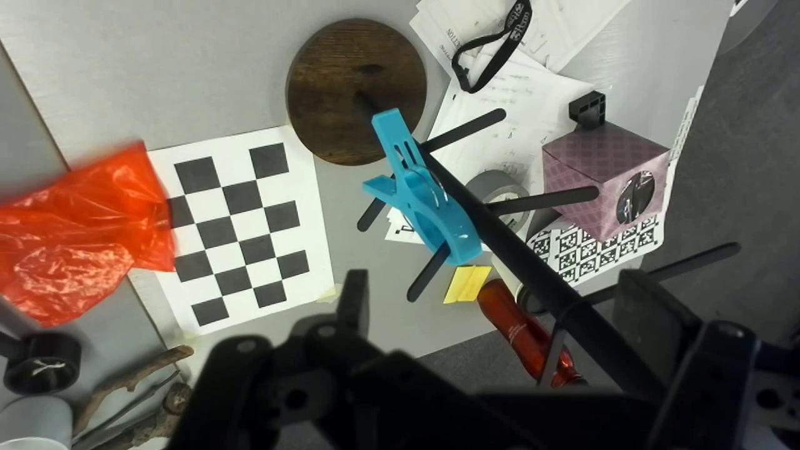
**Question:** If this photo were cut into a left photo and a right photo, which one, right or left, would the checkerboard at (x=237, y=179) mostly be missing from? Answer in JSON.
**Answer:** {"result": "right"}

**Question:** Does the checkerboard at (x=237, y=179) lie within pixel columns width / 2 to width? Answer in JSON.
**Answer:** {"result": "no"}

